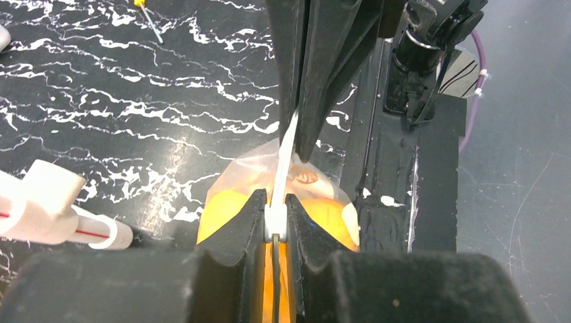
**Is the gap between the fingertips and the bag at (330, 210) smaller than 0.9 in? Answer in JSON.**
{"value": false}

